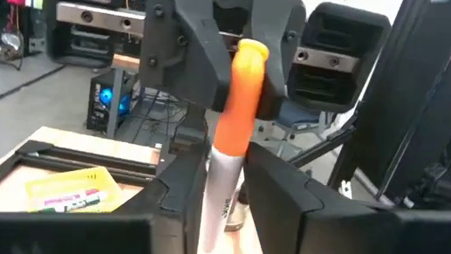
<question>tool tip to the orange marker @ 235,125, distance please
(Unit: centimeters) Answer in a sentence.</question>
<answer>The orange marker @ 235,125 sits 2.2 cm from the gripper's fingertips.</answer>
